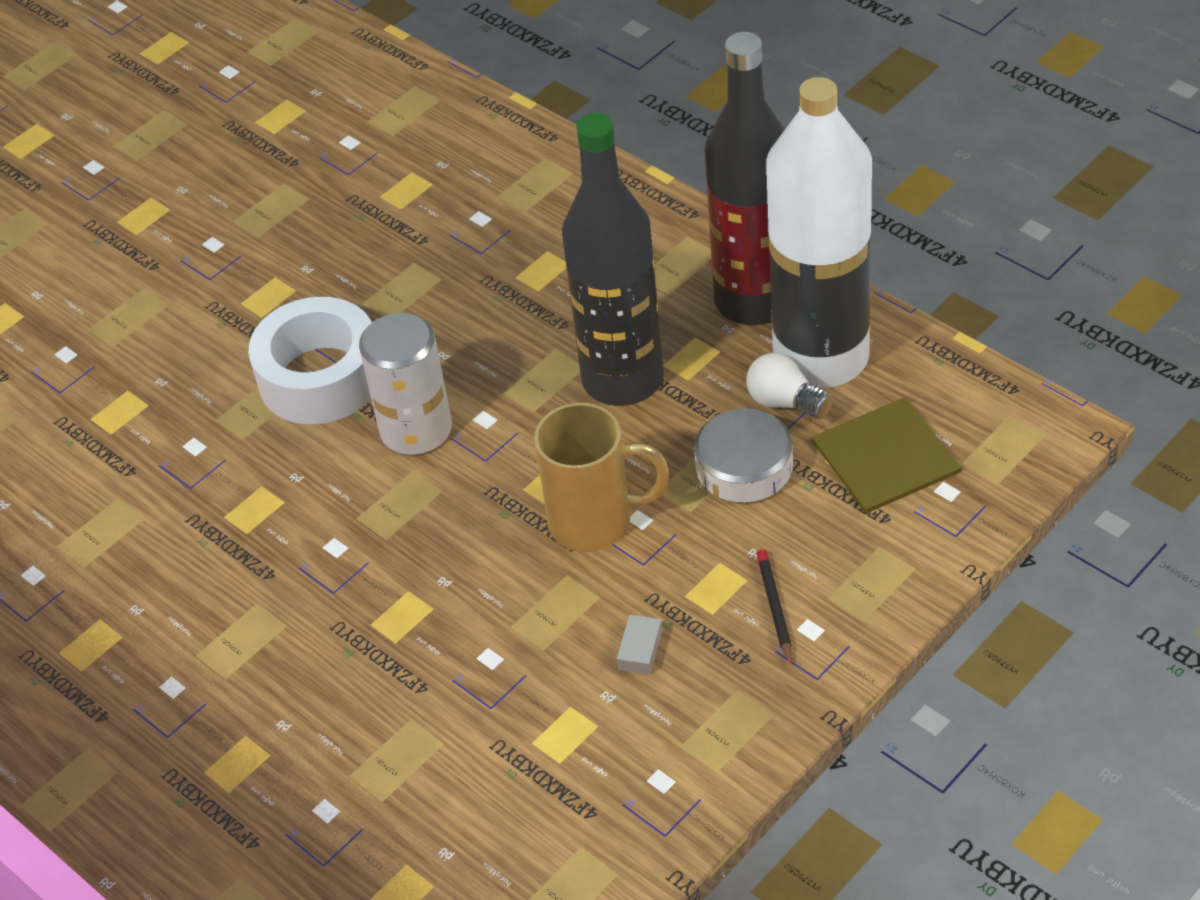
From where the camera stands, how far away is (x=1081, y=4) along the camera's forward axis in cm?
339.6

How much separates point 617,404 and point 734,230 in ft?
0.619

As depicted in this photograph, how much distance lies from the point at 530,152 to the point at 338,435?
40.4 cm

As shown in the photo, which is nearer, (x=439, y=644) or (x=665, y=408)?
(x=439, y=644)

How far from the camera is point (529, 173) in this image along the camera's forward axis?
2222 mm

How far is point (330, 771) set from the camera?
69.96 inches

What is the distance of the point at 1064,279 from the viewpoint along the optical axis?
301.9cm

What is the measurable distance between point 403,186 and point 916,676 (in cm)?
87.2

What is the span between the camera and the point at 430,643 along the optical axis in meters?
1.852

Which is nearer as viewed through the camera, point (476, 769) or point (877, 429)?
point (476, 769)

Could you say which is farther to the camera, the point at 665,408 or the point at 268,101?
the point at 268,101

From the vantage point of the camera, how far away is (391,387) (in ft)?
6.292

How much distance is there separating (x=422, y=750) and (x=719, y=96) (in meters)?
1.755

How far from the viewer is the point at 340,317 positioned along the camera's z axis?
2.043 metres

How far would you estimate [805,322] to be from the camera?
6.371 feet

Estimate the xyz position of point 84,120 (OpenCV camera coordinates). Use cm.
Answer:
(-54.2, -34.7, 233.4)

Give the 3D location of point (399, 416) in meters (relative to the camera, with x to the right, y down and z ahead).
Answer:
(-0.176, -0.029, 1.946)
